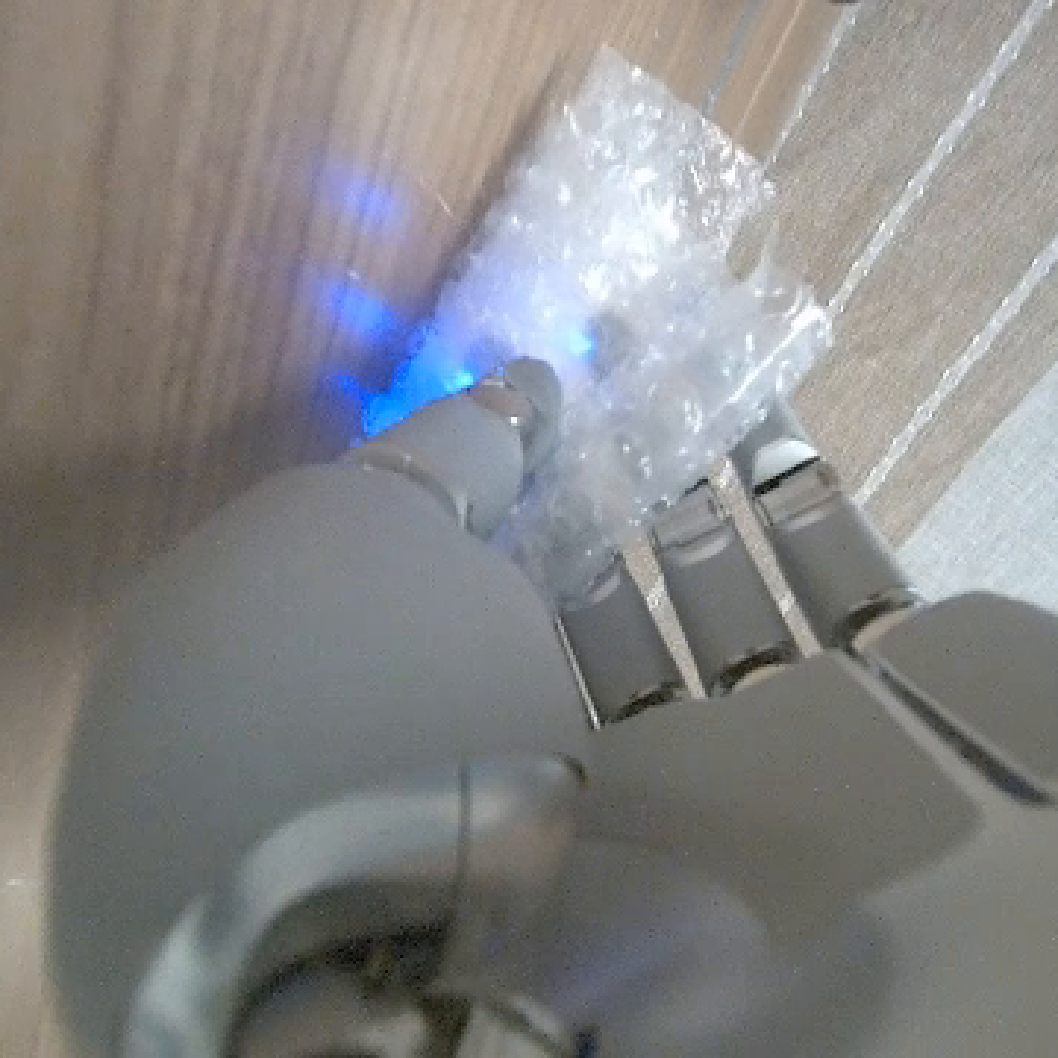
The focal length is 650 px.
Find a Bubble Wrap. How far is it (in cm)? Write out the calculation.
Location: (592, 289)
Endpoints: (488, 212), (725, 449)
Apparent size = √((725 − 488)² + (449 − 212)²) = 335 px
Physical size ≈ 7.0 cm
Distance = focal length × physical size / apparent size = 650 × 7.0 / 335 = 13.6 cm
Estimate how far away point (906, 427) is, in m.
0.552
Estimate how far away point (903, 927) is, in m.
0.052
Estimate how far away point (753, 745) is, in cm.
6.9
